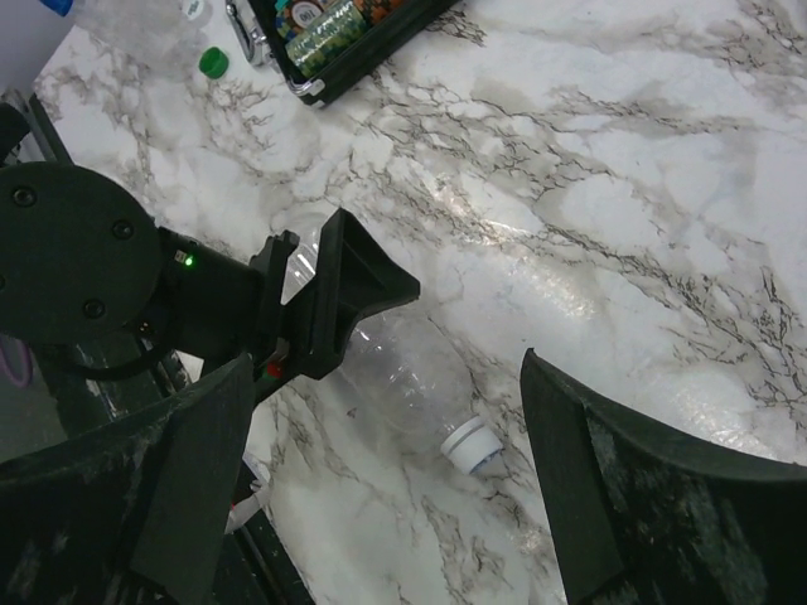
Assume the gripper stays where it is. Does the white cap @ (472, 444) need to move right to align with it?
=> Nope
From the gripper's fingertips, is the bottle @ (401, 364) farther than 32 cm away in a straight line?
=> Nope
